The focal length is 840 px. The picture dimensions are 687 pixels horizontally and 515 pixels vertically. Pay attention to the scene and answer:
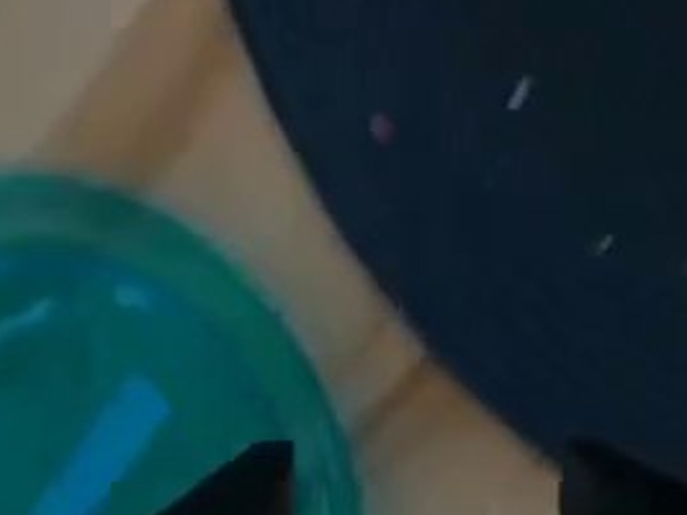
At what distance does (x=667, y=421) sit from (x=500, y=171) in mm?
58

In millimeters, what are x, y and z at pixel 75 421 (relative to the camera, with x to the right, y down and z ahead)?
(-59, 36, 184)

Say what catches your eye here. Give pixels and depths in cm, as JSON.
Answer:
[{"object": "teal plate", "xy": [27, 444], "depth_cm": 18.6}]

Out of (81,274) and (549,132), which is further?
(81,274)

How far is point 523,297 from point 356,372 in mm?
37

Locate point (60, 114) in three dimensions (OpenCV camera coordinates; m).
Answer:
(-0.060, -0.030, 0.183)

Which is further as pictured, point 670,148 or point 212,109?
point 212,109

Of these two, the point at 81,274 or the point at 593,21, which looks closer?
the point at 593,21

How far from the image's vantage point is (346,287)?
0.557ft

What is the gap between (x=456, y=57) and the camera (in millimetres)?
163

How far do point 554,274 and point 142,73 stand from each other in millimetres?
94

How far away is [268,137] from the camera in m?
0.173

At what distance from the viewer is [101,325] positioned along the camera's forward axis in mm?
182

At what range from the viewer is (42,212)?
184 mm

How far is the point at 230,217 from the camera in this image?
0.574 feet

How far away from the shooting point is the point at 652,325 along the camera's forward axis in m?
0.156

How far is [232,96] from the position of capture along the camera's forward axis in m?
0.174

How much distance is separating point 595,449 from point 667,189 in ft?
0.238
